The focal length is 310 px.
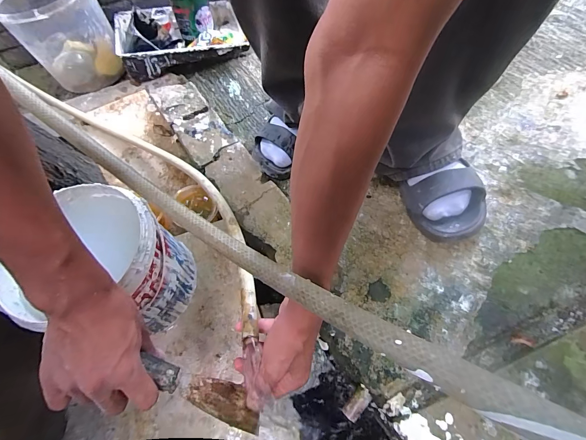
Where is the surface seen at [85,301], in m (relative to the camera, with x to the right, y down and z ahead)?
(-0.174, 0.068, 0.265)

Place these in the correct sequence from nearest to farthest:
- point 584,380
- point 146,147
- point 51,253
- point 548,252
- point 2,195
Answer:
point 2,195
point 51,253
point 584,380
point 548,252
point 146,147

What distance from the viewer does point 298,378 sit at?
1.119ft

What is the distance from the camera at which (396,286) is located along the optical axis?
0.441 m

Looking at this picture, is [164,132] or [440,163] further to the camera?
[164,132]

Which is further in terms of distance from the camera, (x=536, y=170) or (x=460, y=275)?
(x=536, y=170)

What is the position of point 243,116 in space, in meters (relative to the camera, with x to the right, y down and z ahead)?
(-0.121, -0.249, 0.746)

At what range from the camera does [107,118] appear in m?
0.782

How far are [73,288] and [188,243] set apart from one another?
314mm

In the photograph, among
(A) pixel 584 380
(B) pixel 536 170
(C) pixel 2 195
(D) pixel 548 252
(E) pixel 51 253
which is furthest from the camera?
(B) pixel 536 170

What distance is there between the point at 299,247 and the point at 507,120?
58.0cm

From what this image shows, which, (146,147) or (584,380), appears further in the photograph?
(146,147)

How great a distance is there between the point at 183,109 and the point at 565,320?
80.2 centimetres

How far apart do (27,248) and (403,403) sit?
1.314ft

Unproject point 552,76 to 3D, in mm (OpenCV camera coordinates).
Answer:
(567, -313, 673)

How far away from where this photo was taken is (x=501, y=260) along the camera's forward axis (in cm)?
43.4

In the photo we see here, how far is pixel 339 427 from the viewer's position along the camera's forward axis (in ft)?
1.681

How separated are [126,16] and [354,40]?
1080 millimetres

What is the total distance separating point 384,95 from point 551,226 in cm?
42.5

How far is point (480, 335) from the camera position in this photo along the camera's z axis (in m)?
0.383

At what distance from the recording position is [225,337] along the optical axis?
1.638 feet

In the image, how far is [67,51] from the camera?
0.811 m

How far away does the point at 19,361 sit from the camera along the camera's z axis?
0.395 meters
